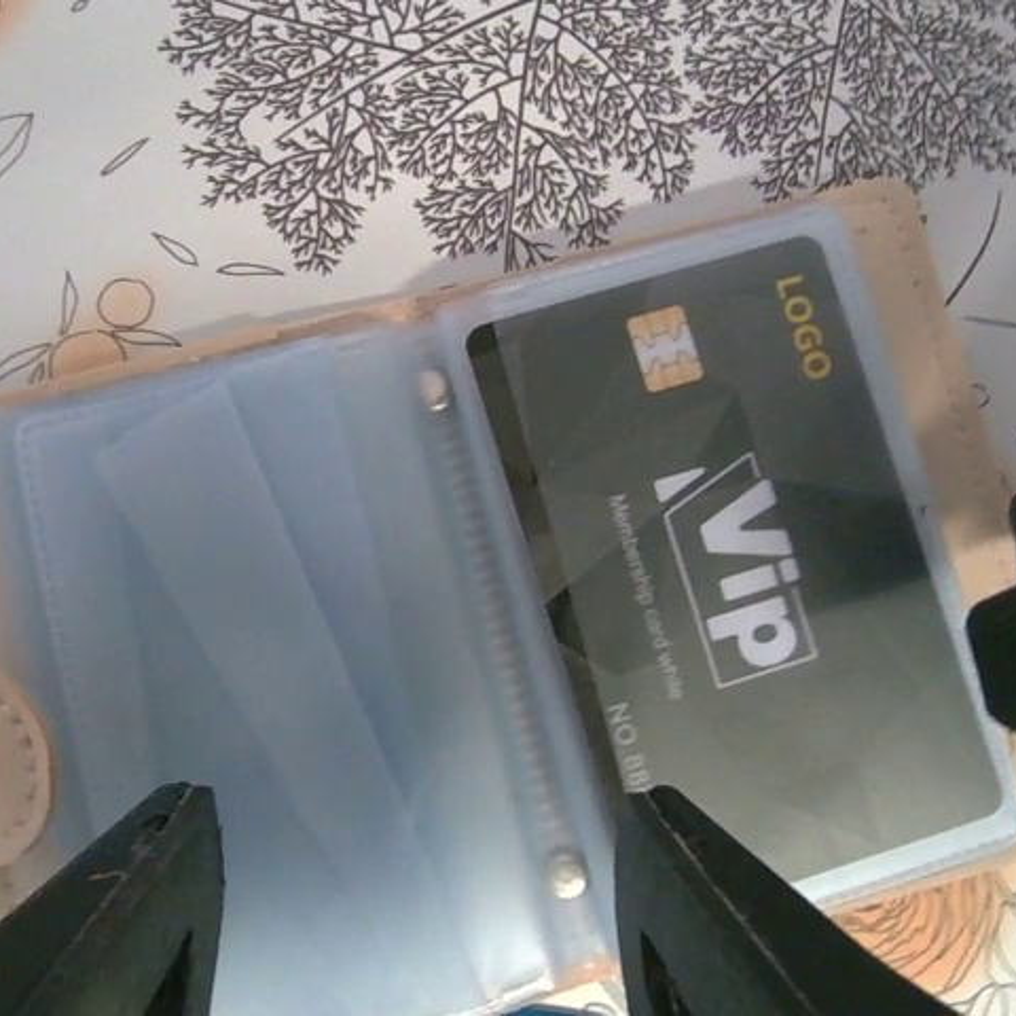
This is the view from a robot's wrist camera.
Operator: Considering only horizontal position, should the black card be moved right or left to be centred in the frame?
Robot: left
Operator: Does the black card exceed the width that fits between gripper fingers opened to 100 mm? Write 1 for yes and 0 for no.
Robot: 0
